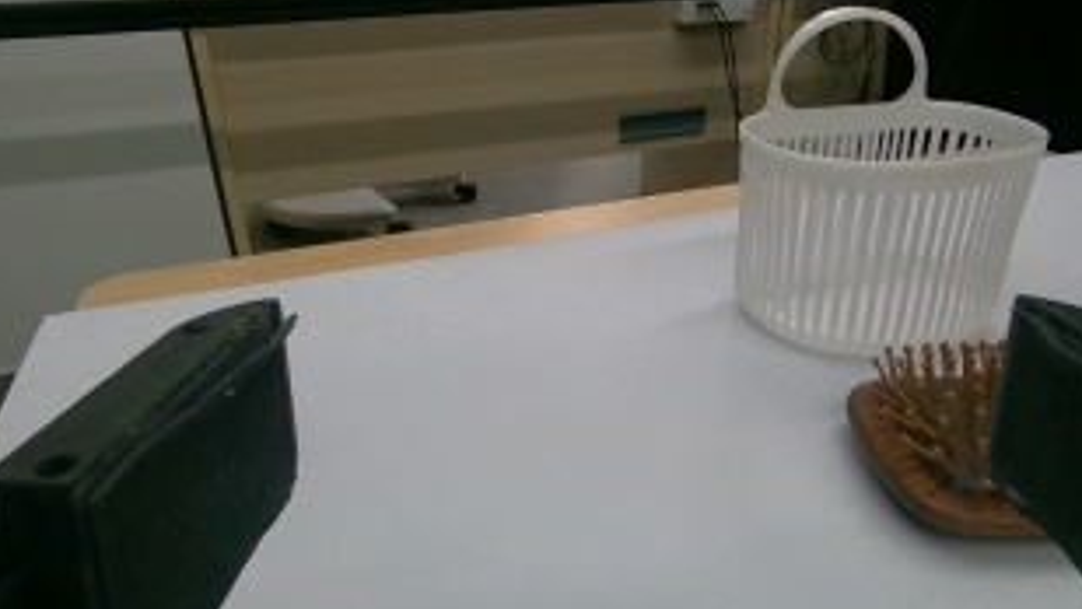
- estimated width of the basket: 118 mm.
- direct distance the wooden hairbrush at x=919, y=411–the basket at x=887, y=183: 88 mm.
